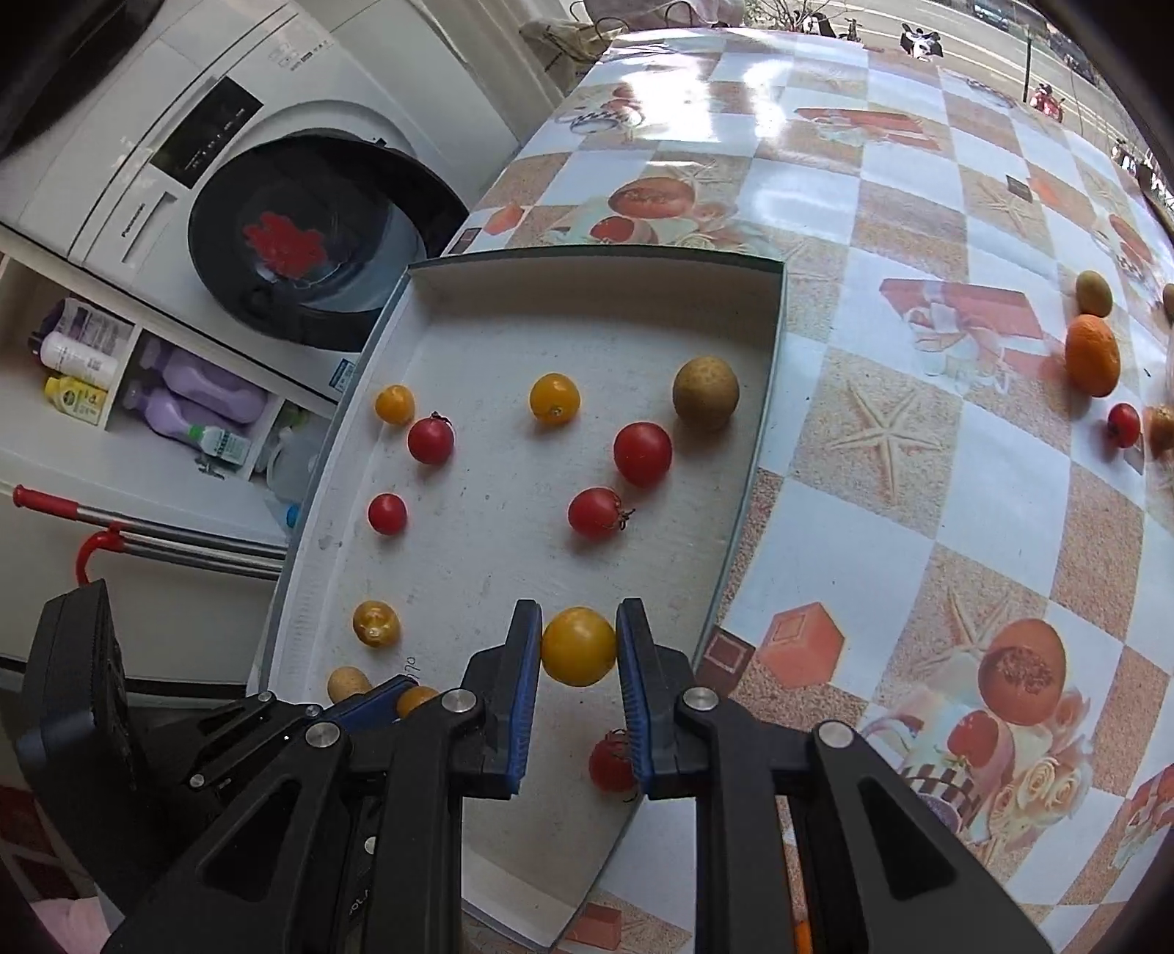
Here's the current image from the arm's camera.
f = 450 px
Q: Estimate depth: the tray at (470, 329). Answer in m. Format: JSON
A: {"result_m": 0.237}
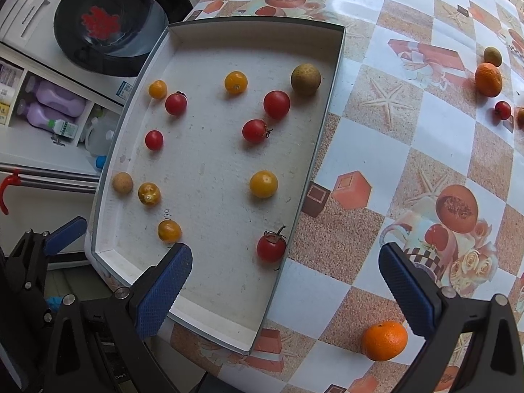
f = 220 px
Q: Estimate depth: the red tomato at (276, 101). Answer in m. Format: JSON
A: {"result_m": 0.170}
